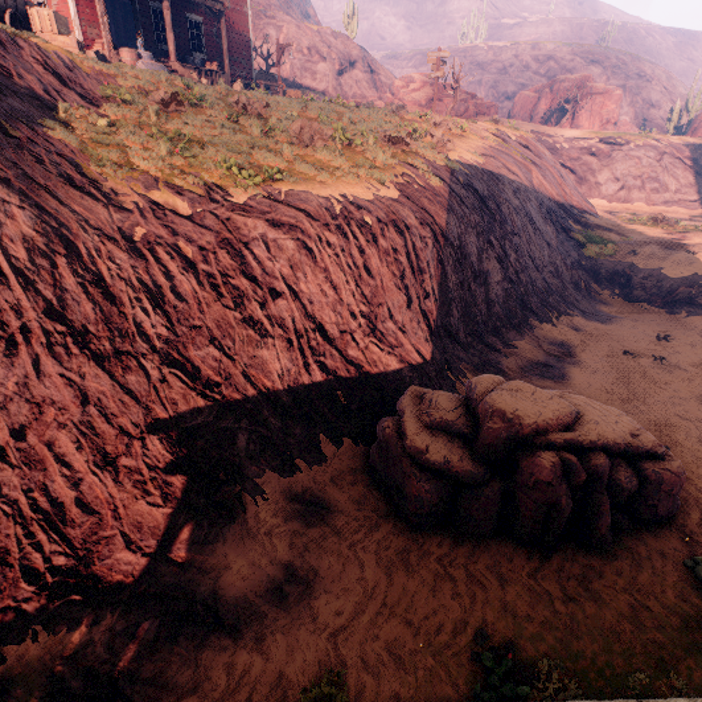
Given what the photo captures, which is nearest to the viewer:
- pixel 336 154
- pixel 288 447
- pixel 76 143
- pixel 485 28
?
pixel 288 447

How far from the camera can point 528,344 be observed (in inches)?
529

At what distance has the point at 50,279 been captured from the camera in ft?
22.0

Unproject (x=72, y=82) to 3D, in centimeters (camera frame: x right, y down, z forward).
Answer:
(-745, -719, 1221)

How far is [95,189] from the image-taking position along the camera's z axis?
27.3ft

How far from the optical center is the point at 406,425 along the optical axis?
7.14 m

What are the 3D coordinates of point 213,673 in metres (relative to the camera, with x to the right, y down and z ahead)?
(-1.65, 3.91, 5.10)

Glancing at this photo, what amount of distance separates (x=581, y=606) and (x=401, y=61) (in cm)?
8534

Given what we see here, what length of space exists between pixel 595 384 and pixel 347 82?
1603 inches

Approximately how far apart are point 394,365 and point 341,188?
4741 mm

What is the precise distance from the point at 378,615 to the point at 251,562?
2082 mm

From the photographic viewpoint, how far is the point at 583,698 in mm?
4714

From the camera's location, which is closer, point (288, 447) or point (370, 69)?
point (288, 447)

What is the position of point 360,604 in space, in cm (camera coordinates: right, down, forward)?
(14, 360, 586)

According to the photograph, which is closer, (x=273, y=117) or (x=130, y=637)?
(x=130, y=637)

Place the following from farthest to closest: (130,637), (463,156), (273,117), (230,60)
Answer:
(230,60)
(463,156)
(273,117)
(130,637)

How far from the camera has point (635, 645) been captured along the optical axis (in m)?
5.29

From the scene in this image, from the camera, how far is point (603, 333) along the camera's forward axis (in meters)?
14.8

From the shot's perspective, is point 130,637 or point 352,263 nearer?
point 130,637

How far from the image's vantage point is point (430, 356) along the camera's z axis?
10937 mm

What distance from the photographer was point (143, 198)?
872cm

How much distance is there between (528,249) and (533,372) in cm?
636

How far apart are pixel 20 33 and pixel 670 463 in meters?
18.5
